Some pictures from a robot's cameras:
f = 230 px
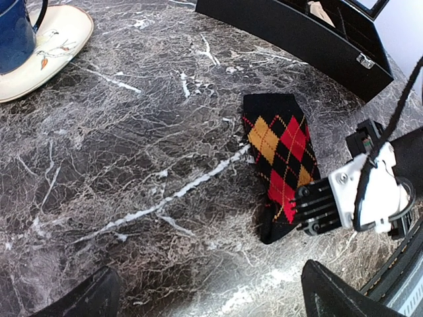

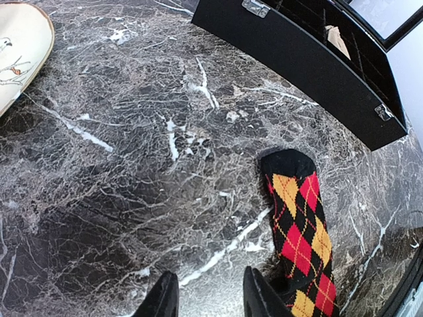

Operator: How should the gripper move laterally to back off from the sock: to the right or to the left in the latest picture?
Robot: Left.
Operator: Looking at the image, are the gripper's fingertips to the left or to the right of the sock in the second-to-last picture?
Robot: Left.
